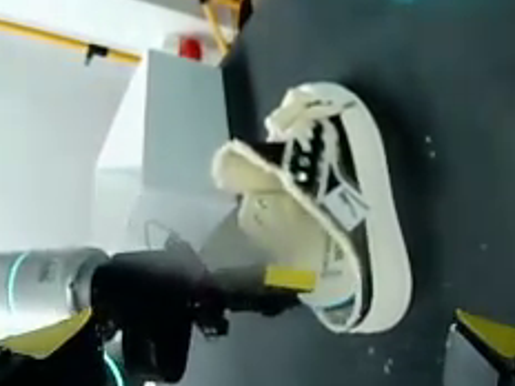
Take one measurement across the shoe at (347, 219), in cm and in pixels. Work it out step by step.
Actual size ≈ 19.8 cm
Edge pixels: (266, 122), (410, 294)
Apparent size = √((410 − 266)² + (294 − 122)²) = 224 px
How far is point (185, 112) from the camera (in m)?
0.716
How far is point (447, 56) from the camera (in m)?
0.374
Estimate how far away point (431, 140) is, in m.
0.373
